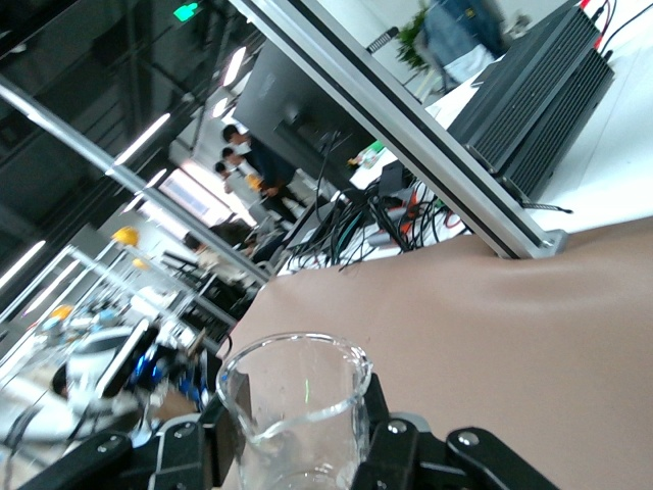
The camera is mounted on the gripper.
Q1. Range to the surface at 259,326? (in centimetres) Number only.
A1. 117.1

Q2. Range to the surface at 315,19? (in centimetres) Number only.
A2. 34.6

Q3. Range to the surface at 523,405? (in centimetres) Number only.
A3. 32.6

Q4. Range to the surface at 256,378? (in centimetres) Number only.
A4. 15.0

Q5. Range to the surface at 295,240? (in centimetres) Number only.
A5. 138.3

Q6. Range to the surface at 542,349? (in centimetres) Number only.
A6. 34.6

